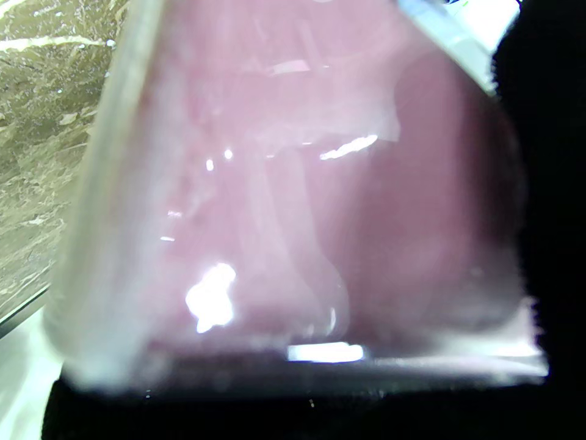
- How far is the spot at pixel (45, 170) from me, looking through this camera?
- 25.9 centimetres.
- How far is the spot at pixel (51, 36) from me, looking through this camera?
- 17.7 centimetres.
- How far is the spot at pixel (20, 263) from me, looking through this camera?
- 34.4 centimetres.
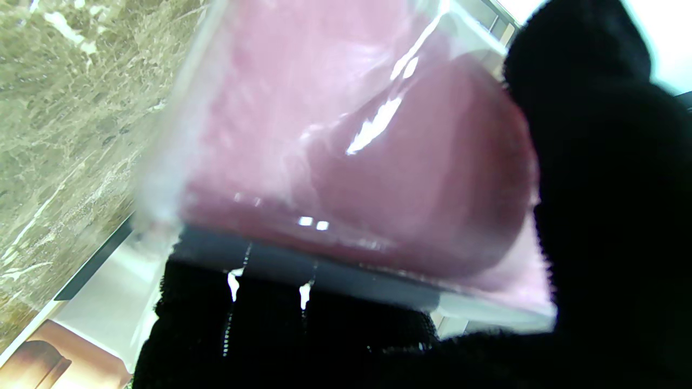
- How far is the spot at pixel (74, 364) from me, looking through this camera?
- 44.8 centimetres.
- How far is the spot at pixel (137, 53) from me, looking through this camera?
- 20.5 centimetres.
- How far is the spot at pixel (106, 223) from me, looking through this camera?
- 38.2 centimetres.
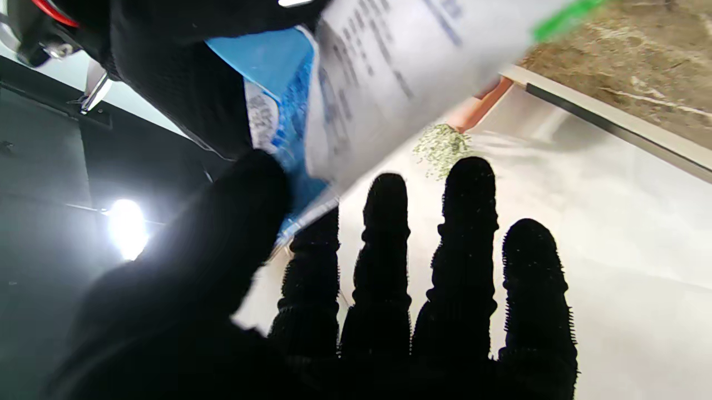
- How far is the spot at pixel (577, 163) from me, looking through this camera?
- 56.0 centimetres.
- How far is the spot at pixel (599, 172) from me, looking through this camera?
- 53.5 centimetres.
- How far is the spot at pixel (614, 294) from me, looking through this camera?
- 47.2 centimetres.
